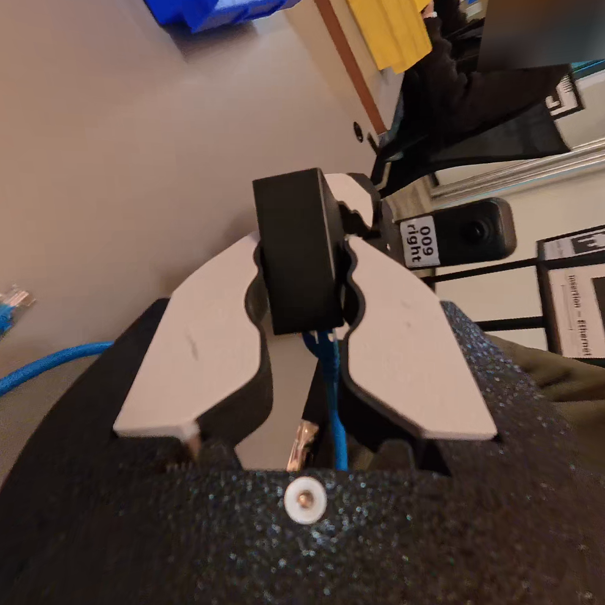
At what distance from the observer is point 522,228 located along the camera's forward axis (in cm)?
310.6

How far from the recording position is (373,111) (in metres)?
0.591

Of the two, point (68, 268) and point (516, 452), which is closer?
point (516, 452)

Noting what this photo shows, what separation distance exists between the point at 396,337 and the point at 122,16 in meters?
0.295

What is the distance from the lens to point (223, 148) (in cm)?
28.8

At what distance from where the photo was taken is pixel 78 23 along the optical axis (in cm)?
19.9

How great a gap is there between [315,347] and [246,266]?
60mm

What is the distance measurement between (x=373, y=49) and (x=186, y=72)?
498 mm

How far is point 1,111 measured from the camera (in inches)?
6.56

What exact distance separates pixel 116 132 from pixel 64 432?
0.707ft

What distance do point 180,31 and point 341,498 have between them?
0.347m

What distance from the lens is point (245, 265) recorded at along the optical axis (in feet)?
0.345

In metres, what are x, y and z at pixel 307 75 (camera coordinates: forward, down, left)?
(0.426, -0.306, -0.007)

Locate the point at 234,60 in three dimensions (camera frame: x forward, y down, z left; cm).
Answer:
(31.2, -24.0, 6.8)

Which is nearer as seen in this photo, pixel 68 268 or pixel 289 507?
pixel 289 507

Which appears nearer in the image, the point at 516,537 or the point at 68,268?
the point at 516,537

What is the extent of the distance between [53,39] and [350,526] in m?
0.278

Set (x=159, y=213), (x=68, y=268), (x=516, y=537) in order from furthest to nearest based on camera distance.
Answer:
(x=159, y=213) → (x=68, y=268) → (x=516, y=537)

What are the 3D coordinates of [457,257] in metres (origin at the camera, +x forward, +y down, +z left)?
(0.257, -0.036, -0.119)

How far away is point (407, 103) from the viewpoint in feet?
3.112

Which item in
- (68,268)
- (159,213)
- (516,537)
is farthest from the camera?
(159,213)

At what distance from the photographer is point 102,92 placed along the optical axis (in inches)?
8.19

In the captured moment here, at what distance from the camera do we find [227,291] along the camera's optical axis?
0.096m
